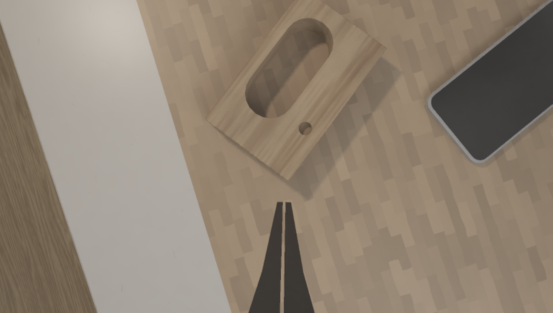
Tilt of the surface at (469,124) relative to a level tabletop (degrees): 0
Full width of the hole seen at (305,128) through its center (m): 0.01
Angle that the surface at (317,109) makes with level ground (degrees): 0
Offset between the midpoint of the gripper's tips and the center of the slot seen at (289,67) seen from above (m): 0.10
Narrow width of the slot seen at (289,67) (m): 0.04
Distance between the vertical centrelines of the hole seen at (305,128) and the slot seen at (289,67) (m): 0.05
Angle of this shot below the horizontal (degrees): 87
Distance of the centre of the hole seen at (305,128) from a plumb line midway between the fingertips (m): 0.05
